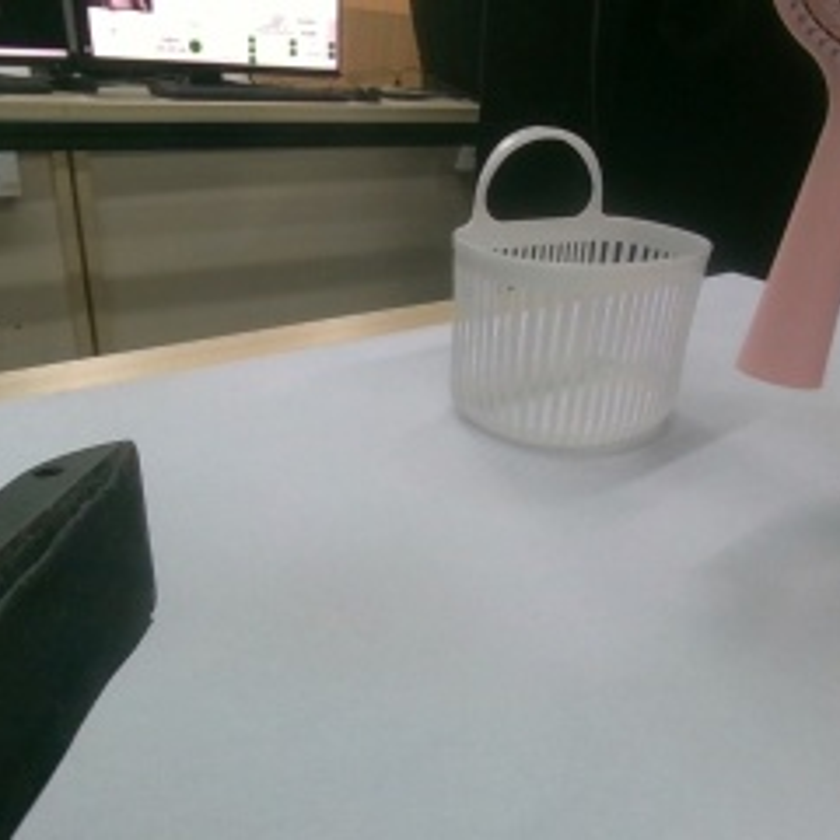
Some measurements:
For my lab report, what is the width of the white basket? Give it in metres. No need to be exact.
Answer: 0.12
